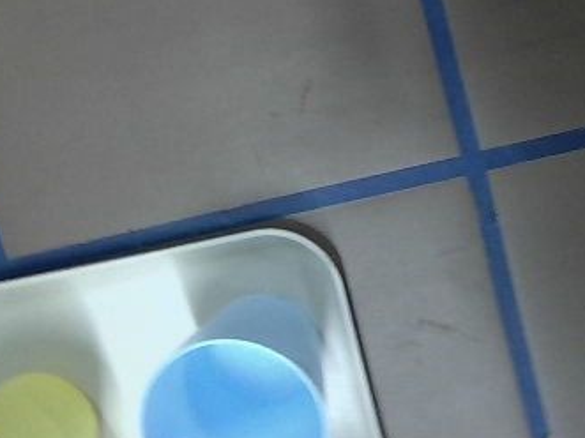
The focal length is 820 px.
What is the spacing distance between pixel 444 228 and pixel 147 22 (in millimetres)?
174

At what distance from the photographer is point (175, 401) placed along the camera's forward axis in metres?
0.37

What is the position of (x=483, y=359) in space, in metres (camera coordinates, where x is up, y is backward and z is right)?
(-0.071, -0.414, 0.097)

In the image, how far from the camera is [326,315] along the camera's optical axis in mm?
413

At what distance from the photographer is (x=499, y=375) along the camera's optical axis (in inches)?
16.33

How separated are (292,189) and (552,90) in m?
0.13

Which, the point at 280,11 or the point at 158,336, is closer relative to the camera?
the point at 280,11

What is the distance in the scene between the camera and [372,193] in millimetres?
400

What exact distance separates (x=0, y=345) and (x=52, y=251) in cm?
5.7

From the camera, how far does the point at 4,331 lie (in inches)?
17.20

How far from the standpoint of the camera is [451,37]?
1.238 ft

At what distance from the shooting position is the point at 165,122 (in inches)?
15.90

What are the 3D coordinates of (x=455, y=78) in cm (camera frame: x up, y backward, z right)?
(6.7, -38.2, 7.7)

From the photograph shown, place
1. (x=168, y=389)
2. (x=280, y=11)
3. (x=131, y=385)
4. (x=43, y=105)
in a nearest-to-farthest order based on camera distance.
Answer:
(x=168, y=389) < (x=280, y=11) < (x=43, y=105) < (x=131, y=385)

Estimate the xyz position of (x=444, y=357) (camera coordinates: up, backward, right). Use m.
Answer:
(-0.071, -0.416, 0.077)

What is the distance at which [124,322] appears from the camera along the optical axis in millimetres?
428

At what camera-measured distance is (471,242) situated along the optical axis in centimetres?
40.0

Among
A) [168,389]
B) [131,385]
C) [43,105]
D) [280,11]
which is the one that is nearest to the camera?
[168,389]

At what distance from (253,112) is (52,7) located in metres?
0.11

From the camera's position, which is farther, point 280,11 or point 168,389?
point 280,11

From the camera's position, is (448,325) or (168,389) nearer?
(168,389)

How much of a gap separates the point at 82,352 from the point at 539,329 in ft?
0.76

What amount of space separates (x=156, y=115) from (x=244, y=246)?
0.08m
